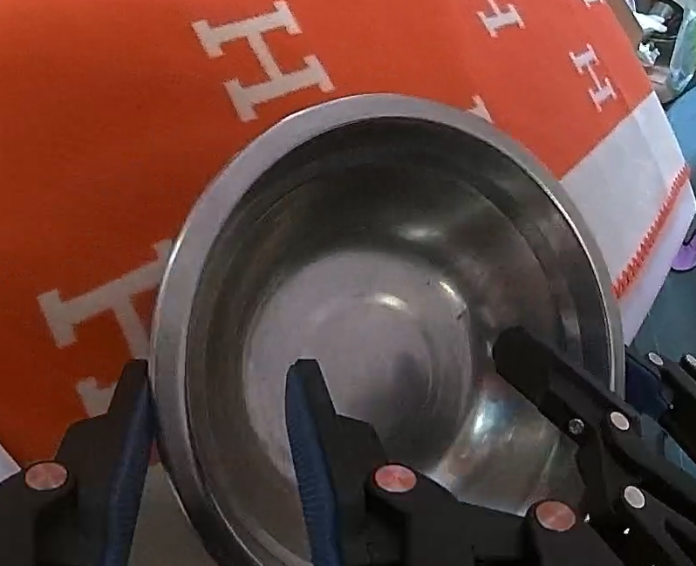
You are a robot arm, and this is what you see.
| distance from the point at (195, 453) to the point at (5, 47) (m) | 0.142 |
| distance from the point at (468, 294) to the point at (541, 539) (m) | 0.116 |
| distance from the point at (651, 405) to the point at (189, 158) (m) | 0.182 |
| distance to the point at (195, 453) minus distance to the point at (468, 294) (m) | -0.074 |
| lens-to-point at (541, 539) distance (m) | 0.073 |
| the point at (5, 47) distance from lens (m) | 0.138 |
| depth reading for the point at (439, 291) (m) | 0.182 |
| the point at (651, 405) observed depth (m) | 0.165 |
